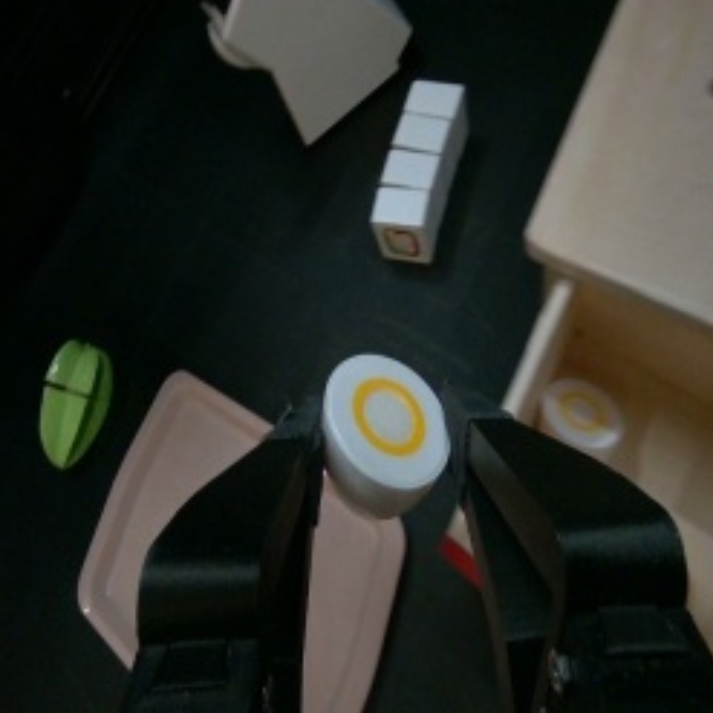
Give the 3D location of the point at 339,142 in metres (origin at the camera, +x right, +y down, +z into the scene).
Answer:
(-0.014, -0.130, 0.369)

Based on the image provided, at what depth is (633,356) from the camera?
0.24m

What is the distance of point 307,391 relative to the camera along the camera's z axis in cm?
31.1

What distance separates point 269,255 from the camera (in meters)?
0.36

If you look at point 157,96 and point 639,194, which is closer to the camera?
point 639,194

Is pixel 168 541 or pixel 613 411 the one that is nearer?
pixel 168 541

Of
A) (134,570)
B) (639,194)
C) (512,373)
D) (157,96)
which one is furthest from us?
(157,96)

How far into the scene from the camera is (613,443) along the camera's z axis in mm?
213

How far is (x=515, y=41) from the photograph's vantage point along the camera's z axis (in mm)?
339

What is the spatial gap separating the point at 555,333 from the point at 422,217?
0.380 ft

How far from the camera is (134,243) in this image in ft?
1.37

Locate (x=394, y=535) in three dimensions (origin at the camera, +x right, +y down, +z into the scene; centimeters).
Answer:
(2.2, 7.7, 25.9)

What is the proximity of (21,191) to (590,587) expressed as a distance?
522 mm

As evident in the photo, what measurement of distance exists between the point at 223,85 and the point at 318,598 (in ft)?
1.21

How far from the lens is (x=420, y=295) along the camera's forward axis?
303 millimetres

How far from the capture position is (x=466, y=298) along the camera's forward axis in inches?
11.46

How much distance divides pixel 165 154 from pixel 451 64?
0.28 metres
